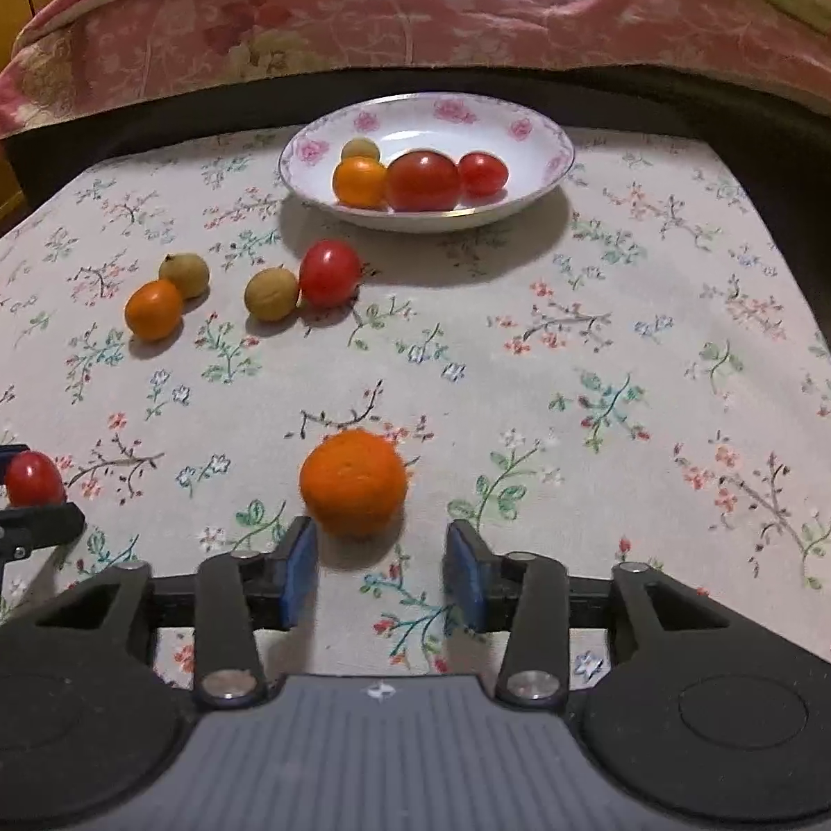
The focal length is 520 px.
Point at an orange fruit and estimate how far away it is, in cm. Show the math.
Pixel: (353, 478)
Endpoints: (330, 436), (378, 531)
Size in pixels = √((378 - 330)² + (531 - 436)²) = 106 px
Physical size ≈ 3.3 cm
Depth = focal length · physical size / size in pixels = 520 · 3.3 / 106 = 16.2 cm
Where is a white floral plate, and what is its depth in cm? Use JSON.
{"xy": [450, 124], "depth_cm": 32.7}
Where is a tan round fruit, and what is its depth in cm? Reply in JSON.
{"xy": [272, 290], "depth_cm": 22.7}
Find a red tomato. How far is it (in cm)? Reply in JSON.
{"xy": [423, 180], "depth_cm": 24.1}
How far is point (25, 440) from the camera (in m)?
0.210
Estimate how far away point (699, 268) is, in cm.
23.6
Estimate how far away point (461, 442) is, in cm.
19.1
